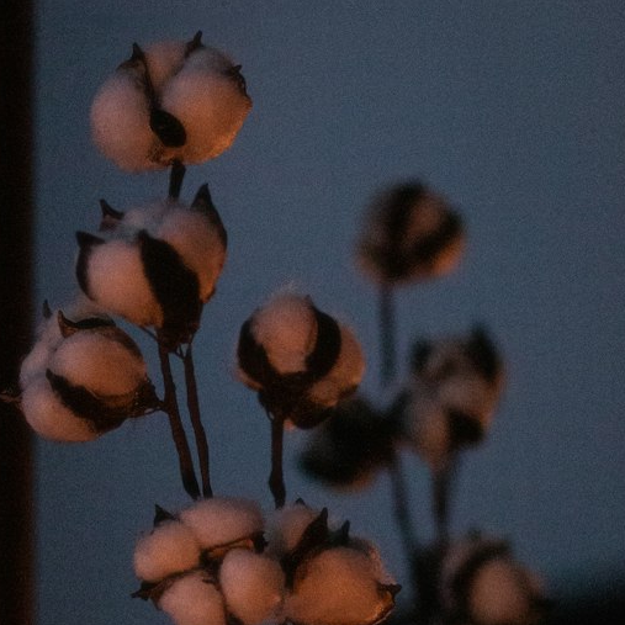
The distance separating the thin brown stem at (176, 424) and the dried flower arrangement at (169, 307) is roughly 2 inches.
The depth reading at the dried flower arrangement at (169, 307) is 34 inches.
